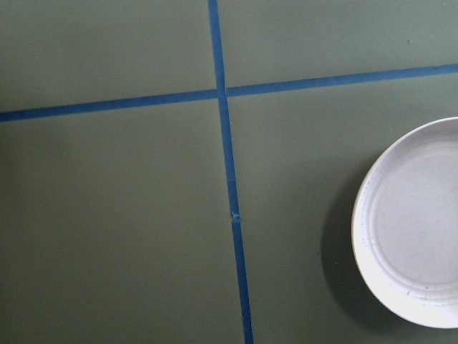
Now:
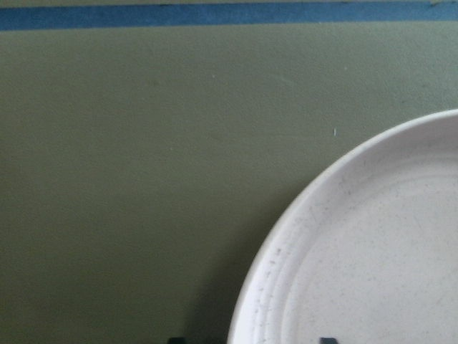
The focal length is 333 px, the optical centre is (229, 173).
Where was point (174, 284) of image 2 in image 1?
[320, 200]
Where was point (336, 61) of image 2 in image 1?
[391, 97]
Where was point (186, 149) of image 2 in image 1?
[324, 140]
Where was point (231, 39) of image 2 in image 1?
[343, 91]
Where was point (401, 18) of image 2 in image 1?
[421, 75]
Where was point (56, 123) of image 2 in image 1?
[271, 132]
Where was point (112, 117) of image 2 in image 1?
[293, 128]
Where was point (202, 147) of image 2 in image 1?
[331, 139]
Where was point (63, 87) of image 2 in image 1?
[273, 116]
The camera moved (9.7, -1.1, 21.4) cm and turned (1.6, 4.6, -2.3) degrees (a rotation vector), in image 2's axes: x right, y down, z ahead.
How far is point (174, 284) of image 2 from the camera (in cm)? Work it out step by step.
In image 1: (320, 200)
Lens distortion: small
Corrected for the turn = (320, 200) rotated by (-1.6, -4.6, 2.3) degrees = (291, 212)
Parallax in x = 291 − 174 = 117 px
Pixels from centre = 291 − 229 = 62 px
Depth = (focal length × move right − pixels from centre × move ahead) ÷ parallax = (333 × 9.7 − 62 × 21.4) ÷ 117 = (3230.1 − 1326.8) ÷ 117 = 1903.3 ÷ 117 = 16.3 cm
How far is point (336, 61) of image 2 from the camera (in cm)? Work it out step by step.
In image 1: (391, 97)
Lens distortion: small
Corrected for the turn = (391, 97) rotated by (-1.6, -4.6, 2.3) degrees = (361, 115)
Parallax in y = 115 − 61 = 54 px
Pixels from centre = 115 − 173 = -58 px
Depth = (focal length × move down − pixels from centre × move ahead) ÷ parallax = (333 × (-1.1) − (-58) × 21.4) ÷ 54 = (-366.3 − (-1241.2)) ÷ 54 = 874.9 ÷ 54 = 16.2 cm
